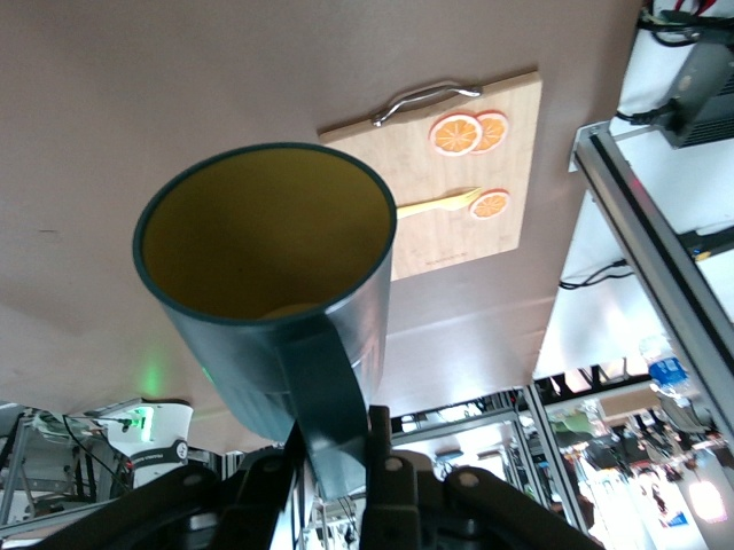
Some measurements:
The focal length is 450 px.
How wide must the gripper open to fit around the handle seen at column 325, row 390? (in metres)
0.018 m.
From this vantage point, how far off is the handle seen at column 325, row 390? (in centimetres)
11.8 cm.
